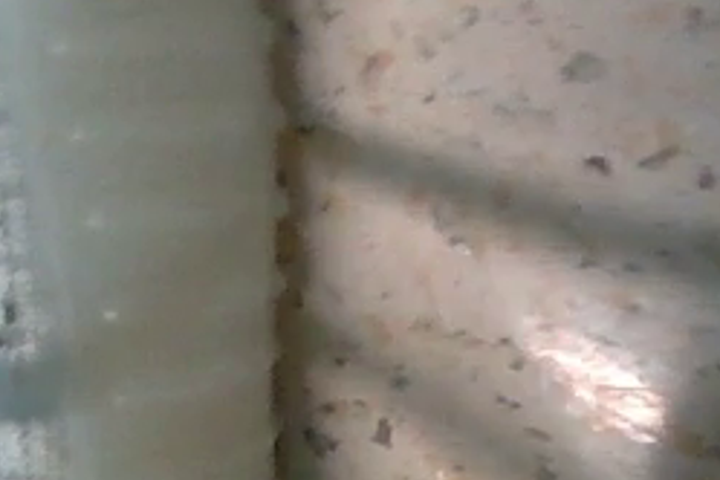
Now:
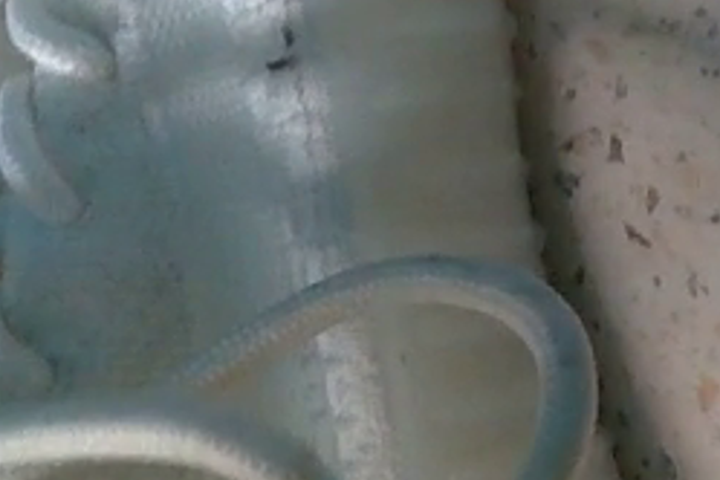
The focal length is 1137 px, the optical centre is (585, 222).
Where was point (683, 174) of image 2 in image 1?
out of view
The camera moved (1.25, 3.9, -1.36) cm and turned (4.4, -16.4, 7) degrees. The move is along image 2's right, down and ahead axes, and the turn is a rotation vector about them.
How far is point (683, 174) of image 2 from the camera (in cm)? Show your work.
In image 1: out of view, so can't triangulate
Estimated depth ≈ 12.2 cm
